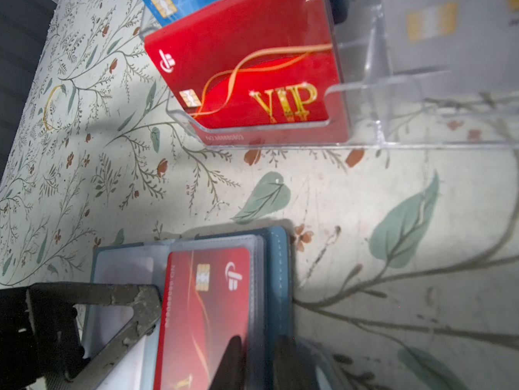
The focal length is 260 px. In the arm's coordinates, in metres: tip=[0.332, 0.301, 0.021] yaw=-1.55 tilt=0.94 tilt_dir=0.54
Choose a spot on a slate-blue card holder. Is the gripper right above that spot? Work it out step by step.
Slate-blue card holder: at (275, 282)
Going straight down, the gripper lands at: (259, 351)
Gap right in the image: about 0.003 m
Gap up in the image: about 0.023 m
Image right, in the arm's axes = (cos(yaw), sin(yaw)) = (cos(-1.55), sin(-1.55)) = (0.021, -1.000)
Image up, in the arm's axes = (-sin(yaw), cos(yaw)) = (1.000, 0.021)
Move = gap right * image right + gap up * image up = 0.003 * (0.021, -1.000) + 0.023 * (1.000, 0.021) = (0.023, -0.003) m
Target = tip + move = (0.332, 0.301) + (0.023, -0.003) = (0.355, 0.298) m
Length of the move = sqrt(0.023^2 + (-0.003)^2) = 0.023 m
Lined up (within 0.02 m)? 0.023 >= 0.02, so no
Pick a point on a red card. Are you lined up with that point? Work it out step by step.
Red card: at (201, 319)
Going straight down, the gripper lands at: (259, 351)
Gap right in the image: about -0.029 m
Gap up in the image: about 0.009 m
Image right, in the arm's axes = (cos(yaw), sin(yaw)) = (cos(-1.55), sin(-1.55)) = (0.021, -1.000)
Image up, in the arm's axes = (-sin(yaw), cos(yaw)) = (1.000, 0.021)
Move = gap right * image right + gap up * image up = -0.029 * (0.021, -1.000) + 0.009 * (1.000, 0.021) = (0.008, 0.029) m
Target = tip + move = (0.332, 0.301) + (0.008, 0.029) = (0.340, 0.330) m
Length of the move = sqrt(0.008^2 + 0.029^2) = 0.030 m
Lined up (within 0.02 m)? 0.030 >= 0.02, so no
